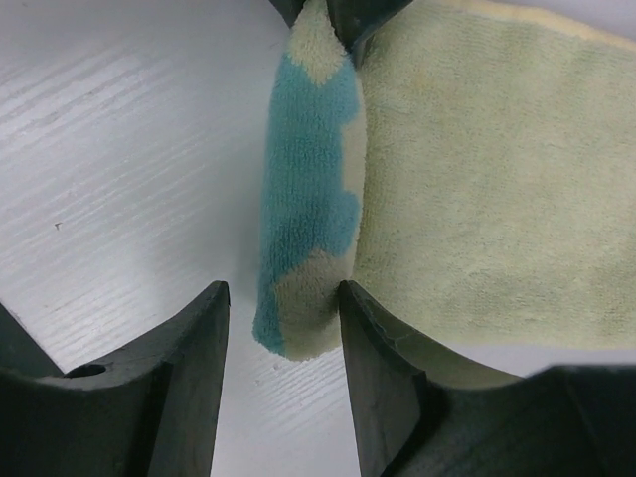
Question: Depth reading at the point at (475, 344)? (Unit: inches) A rough figure will do. Tell me briefly.
Answer: It's 7 in away.

Question: Is the point at (490, 345) less than 20 in out from the lens?
Answer: Yes

Question: Could you estimate how far the point at (482, 62) is from the camera? (Unit: inches) A rough figure will do. Tell me briefly.
Answer: It's about 6 in away.

Question: I need the actual distance from the point at (475, 344) to the point at (577, 180), not the on-screen one. (Unit: inches) A rough figure will do. Tell me briefly.
Answer: I'd say 3 in.

Question: how far away is the point at (577, 180) from the camera in this shot
(Unit: inches) A rough figure will do. Tell me briefly.
Answer: 7 in or so.

Question: From this vantage point, how far off is the point at (495, 343)? (Unit: inches) A rough figure will do. Tell me briefly.
Answer: I'd estimate 8 in.

